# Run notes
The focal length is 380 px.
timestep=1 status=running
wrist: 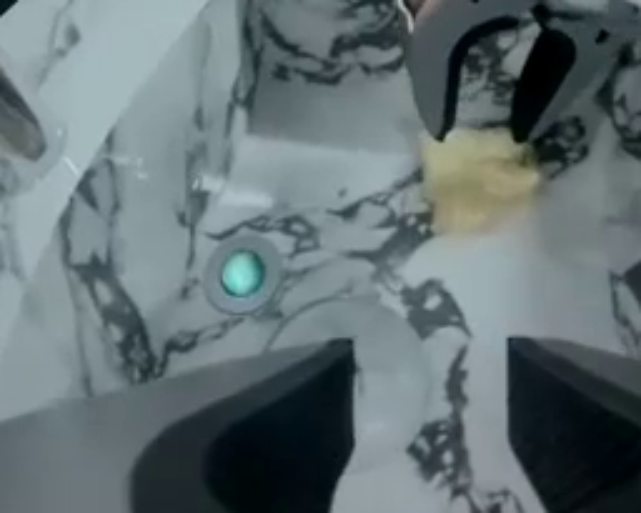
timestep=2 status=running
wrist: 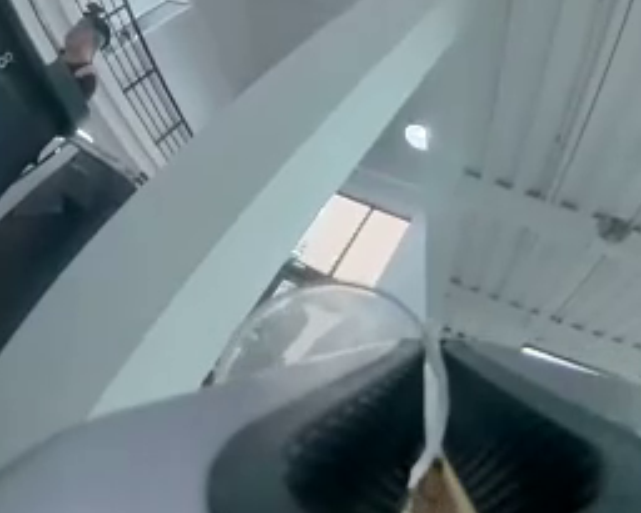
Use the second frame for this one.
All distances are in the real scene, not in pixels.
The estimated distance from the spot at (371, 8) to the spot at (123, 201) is 33.0 in.
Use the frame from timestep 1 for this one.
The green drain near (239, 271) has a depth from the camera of 11.3 in.
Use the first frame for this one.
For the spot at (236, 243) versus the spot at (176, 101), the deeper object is the spot at (236, 243).
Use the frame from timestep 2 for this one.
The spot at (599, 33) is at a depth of 44.6 in.
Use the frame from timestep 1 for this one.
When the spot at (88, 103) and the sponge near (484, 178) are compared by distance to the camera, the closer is the spot at (88, 103).
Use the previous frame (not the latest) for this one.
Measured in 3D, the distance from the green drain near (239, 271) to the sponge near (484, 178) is 7.6 in.
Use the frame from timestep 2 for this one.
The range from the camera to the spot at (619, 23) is 40.6 in.
